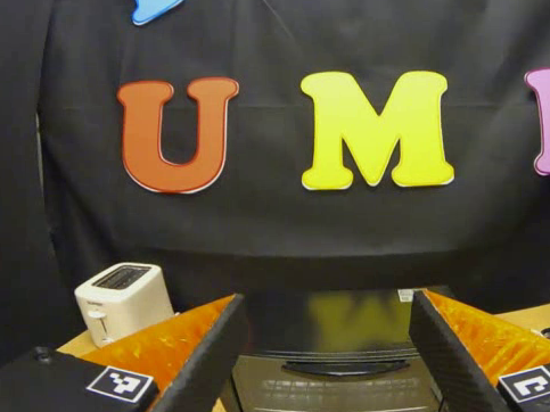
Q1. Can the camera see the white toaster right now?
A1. Yes.

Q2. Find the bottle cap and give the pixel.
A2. No bottle cap in this image.

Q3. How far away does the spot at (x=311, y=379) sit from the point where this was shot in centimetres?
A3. 36.6 cm.

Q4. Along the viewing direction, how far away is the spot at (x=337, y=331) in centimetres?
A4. 42.4 cm.

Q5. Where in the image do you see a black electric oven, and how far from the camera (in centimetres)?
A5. (x=331, y=367), 34.9 cm

